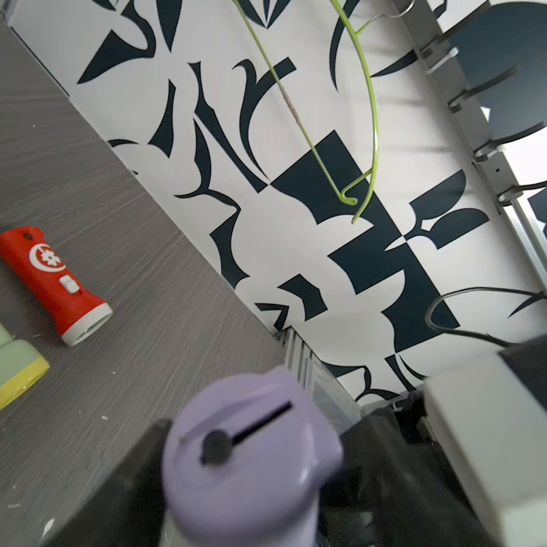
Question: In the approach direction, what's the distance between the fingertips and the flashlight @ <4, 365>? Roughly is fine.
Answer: 11 centimeters

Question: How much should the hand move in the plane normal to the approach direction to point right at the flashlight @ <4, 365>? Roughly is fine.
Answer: 19 centimeters to the left, 8 centimeters down

